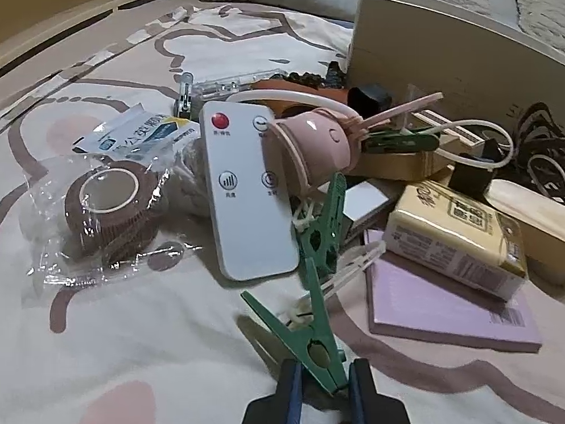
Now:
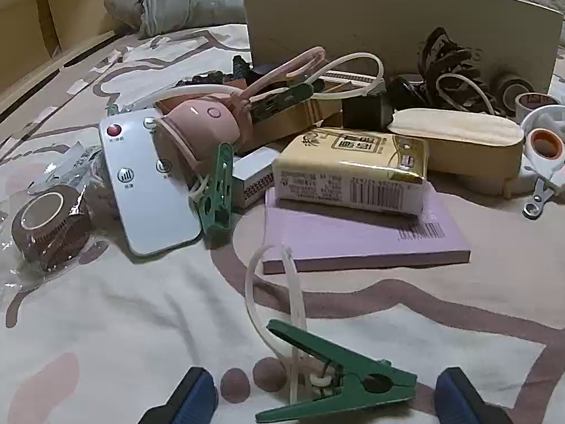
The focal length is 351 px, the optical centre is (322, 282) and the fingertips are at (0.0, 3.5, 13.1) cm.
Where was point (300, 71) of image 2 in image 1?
[422, 116]
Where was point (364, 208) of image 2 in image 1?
[463, 281]
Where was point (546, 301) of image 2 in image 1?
out of view
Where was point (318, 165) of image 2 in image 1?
[439, 233]
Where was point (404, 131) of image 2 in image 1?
[502, 207]
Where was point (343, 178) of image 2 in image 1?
[458, 252]
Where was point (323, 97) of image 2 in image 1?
[442, 154]
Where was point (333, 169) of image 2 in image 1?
[452, 241]
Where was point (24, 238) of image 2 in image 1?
[84, 221]
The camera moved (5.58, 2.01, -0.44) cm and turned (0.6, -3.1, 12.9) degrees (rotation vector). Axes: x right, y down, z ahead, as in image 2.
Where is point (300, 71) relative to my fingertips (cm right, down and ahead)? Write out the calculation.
Match in image 1: (422, 116)
Lens distortion: too large to triangulate
Depth ≈ 18.4 cm
Right of the camera ≈ -1.4 cm
Down from the camera ≈ -12.8 cm
Offset = (right, down, depth) - fingertips = (-1.4, -12.8, 18.4) - (0.0, 3.5, 13.1) = (-1.4, -16.3, 5.3) cm
Is that point where the fingertips would close? no
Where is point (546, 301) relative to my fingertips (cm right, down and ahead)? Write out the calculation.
Match in image 1: out of view, so can't triangulate
Depth ≈ 12.8 cm
Right of the camera ≈ 9.6 cm
Down from the camera ≈ 0.8 cm
Offset = (right, down, depth) - fingertips = (9.6, 0.8, 12.8) - (0.0, 3.5, 13.1) = (9.6, -2.7, -0.3) cm
Is that point where the fingertips would close? no
